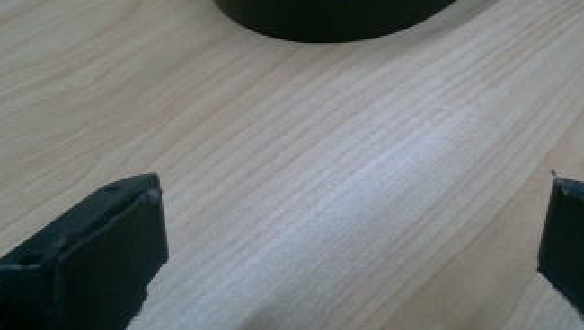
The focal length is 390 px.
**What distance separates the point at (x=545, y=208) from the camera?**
126 millimeters

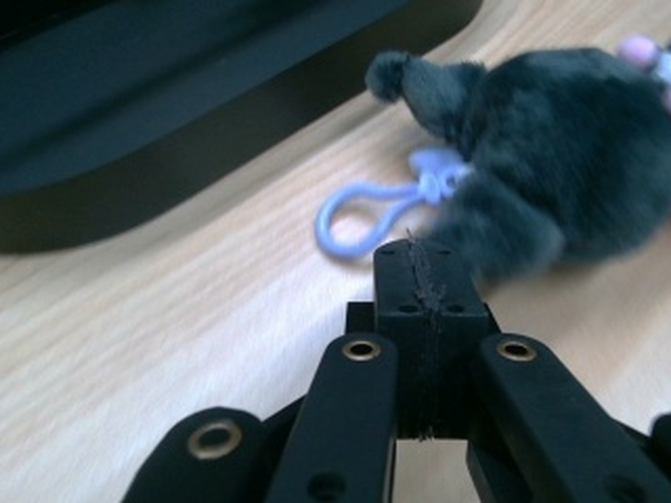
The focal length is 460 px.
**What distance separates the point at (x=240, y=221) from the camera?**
164 millimeters

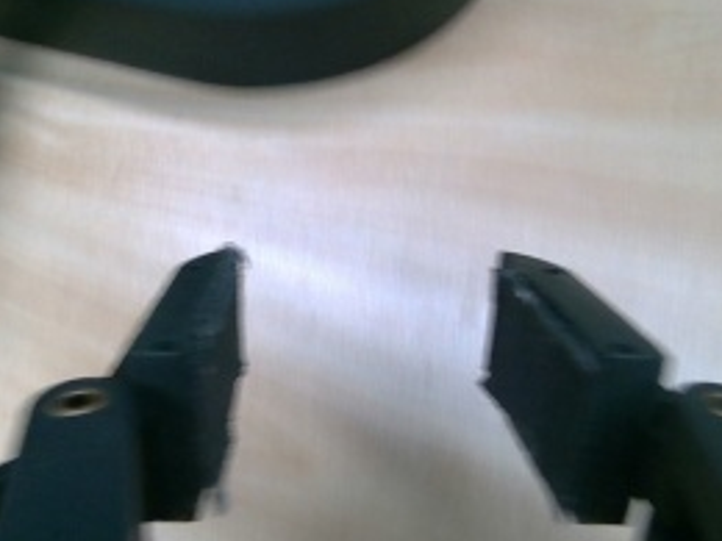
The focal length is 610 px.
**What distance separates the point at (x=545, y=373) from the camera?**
86 millimeters

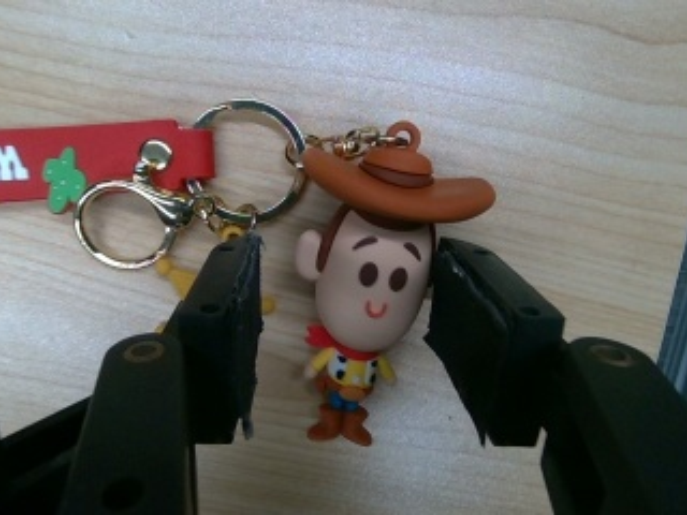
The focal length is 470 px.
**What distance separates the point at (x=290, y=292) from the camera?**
119 millimeters

